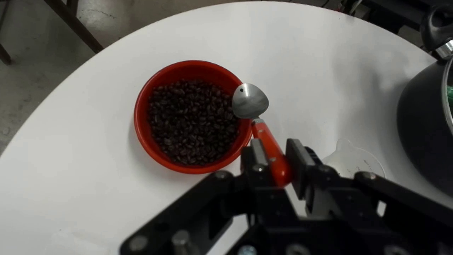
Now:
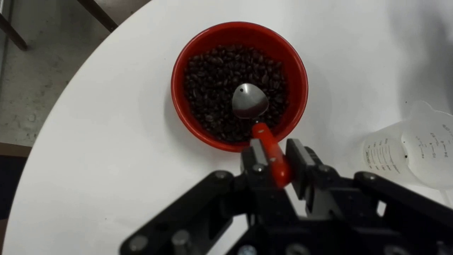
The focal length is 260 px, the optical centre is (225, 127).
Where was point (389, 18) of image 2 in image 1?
[333, 67]
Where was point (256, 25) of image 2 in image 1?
[215, 65]
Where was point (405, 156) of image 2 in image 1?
hidden
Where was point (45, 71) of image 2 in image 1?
[26, 85]
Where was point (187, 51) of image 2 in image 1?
[152, 82]
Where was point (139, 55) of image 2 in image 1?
[111, 81]
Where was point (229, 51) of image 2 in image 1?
[191, 84]
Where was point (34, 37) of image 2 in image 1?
[20, 52]
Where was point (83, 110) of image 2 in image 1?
[53, 127]
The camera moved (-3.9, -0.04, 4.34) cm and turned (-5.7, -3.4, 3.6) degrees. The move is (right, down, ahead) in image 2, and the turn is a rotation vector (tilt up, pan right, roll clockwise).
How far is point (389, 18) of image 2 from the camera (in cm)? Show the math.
Match in image 1: (333, 67)
Lens distortion: small
Corrected for the turn = (333, 67) rotated by (5.7, 3.4, -3.6) degrees = (350, 29)
Parallax in x = 350 - 389 = -39 px
Pixels from centre = 350 - 225 = 125 px
Depth = (focal length * move right - pixels from centre * move ahead) / parallax = (260 * (-3.9) - 125 * 4.34) / (-39) = (-1014 - 542.5) / (-39) = -1556.5 / (-39) = 39.9 cm
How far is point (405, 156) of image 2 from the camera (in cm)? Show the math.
Match in image 1: hidden, so can't triangulate
Estimated depth ≈ 27.0 cm
